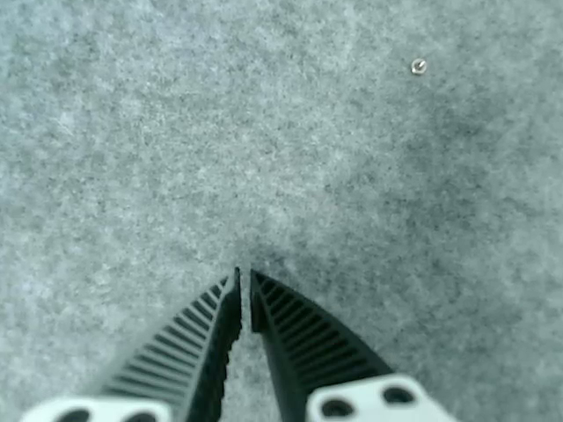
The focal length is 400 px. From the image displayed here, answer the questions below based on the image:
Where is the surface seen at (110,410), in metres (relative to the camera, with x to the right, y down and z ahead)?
(-0.030, 0.035, 0.070)

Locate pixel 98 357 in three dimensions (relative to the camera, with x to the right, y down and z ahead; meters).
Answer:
(-0.061, 0.049, 0.134)

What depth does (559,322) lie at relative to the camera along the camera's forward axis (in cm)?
14.7

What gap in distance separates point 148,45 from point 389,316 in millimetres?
125

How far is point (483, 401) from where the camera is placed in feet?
0.474

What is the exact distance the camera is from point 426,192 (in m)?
0.142

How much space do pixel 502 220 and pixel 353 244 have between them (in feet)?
0.182

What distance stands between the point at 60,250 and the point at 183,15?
8.9 centimetres

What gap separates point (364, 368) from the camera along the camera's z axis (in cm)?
8.4

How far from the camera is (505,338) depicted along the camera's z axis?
5.70 inches

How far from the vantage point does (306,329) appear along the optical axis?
0.319ft

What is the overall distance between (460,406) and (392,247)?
63 mm

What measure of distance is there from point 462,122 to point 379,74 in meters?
0.035

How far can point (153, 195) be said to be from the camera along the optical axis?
13.5cm

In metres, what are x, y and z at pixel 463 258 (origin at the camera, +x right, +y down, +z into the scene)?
(0.066, 0.017, 0.143)

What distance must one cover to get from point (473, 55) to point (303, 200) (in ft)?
0.265

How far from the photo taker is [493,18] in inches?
5.66

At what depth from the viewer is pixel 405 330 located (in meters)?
0.142
